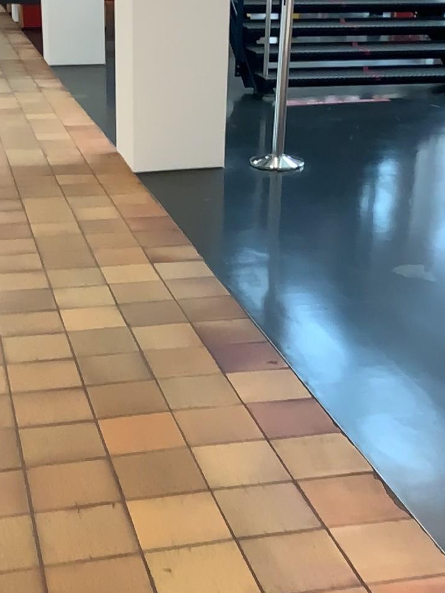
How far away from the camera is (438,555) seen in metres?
2.47

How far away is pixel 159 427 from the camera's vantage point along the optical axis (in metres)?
3.03

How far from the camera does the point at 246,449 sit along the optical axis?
292 cm

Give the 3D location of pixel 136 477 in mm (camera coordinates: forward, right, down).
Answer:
(2743, -246, 516)

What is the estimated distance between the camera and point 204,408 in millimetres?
3167

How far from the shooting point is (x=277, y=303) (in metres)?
4.06

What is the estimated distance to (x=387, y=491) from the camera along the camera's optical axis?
2755mm

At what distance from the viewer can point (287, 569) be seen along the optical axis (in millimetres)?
2373

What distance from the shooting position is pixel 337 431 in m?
3.07

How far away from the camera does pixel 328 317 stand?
3930mm
